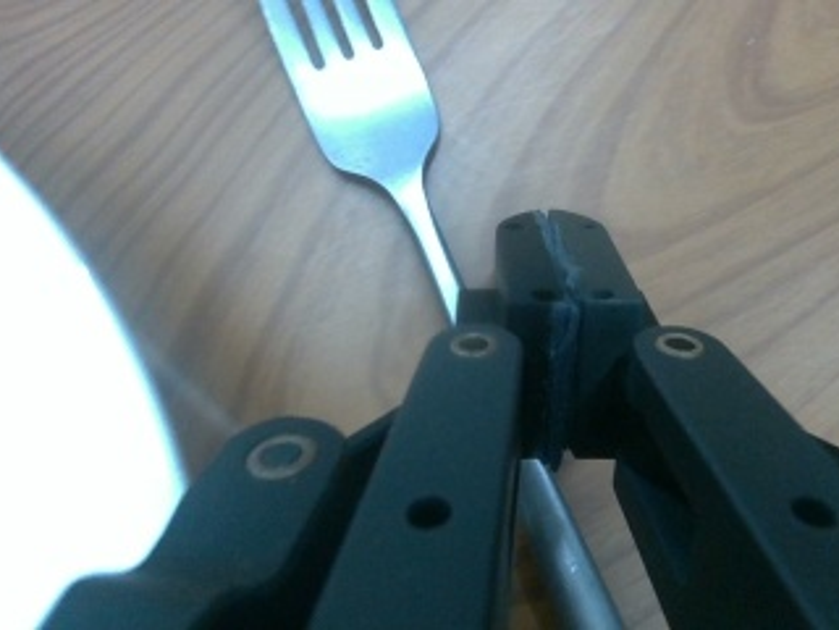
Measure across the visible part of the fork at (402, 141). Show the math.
Physical span ≈ 2.0 cm
Opposite edges: (339, 169), (438, 126)
Apparent span = √((438 - 339)² + (169 - 126)²) = 108 px
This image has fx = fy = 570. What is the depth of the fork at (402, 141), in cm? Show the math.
Distance = focal length · physical span / apparent span = 570 · 2.0 / 108 = 10.6 cm
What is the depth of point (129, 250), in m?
0.101
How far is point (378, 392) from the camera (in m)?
0.106
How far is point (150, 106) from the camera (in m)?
0.103
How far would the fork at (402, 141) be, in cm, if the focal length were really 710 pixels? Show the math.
Distance = focal length · physical span / apparent span = 710 · 2.0 / 108 = 13.1 cm
